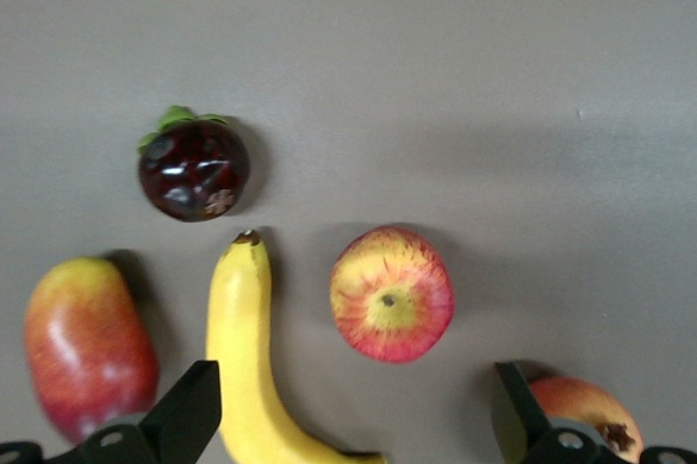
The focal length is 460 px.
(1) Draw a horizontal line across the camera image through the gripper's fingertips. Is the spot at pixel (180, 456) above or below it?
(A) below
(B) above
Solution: (A) below
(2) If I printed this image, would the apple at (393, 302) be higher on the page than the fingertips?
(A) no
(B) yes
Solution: (B) yes
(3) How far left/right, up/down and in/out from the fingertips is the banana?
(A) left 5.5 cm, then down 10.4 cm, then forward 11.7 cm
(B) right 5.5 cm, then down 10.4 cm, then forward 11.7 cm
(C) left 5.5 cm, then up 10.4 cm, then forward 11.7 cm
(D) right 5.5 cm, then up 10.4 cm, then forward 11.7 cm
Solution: (A) left 5.5 cm, then down 10.4 cm, then forward 11.7 cm
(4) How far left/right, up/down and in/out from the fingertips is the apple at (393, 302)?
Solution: right 1.5 cm, then up 0.8 cm, then forward 8.2 cm
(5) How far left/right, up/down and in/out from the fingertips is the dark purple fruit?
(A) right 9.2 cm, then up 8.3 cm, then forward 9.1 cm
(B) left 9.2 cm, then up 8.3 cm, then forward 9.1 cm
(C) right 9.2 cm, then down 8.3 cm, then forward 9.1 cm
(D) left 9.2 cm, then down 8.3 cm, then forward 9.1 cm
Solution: (B) left 9.2 cm, then up 8.3 cm, then forward 9.1 cm
